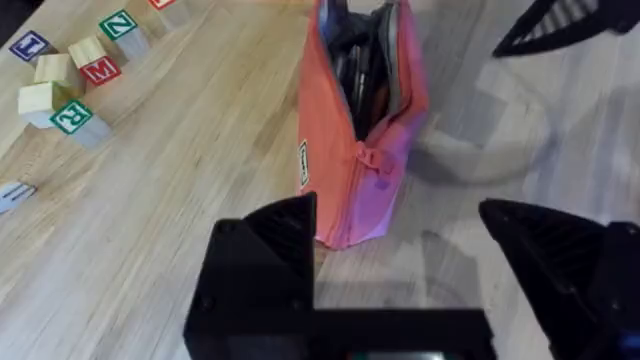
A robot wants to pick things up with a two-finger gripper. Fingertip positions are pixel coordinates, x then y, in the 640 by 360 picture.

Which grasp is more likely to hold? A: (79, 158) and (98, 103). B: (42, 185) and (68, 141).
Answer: A

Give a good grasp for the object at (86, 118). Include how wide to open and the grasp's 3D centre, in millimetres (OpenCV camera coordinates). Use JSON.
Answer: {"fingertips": [[80, 163], [92, 99]], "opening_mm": 69, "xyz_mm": [-221, -52, 350]}

